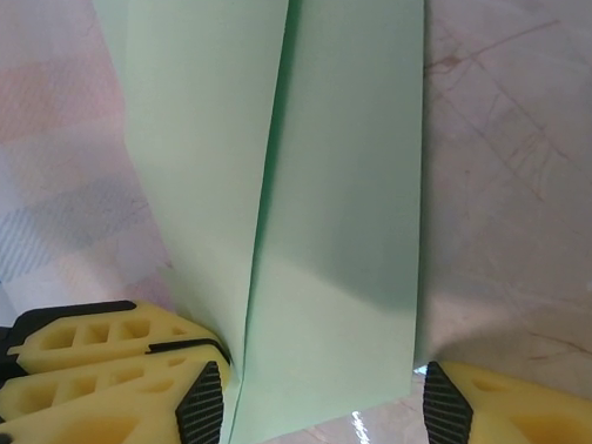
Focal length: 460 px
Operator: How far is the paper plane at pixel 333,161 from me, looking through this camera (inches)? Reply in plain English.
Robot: In this image, the depth of the paper plane at pixel 333,161 is roughly 3.5 inches.
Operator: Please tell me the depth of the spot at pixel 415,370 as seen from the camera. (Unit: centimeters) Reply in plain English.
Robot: The distance between the lens and the spot at pixel 415,370 is 9.6 centimeters.
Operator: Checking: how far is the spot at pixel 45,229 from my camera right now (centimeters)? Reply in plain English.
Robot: In this image, the depth of the spot at pixel 45,229 is roughly 28.6 centimeters.
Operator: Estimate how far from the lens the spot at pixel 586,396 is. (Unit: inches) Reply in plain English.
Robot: Looking through the camera, the spot at pixel 586,396 is about 2.8 inches away.
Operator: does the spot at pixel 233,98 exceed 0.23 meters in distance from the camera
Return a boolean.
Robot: False
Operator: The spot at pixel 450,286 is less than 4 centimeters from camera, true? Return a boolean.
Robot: False
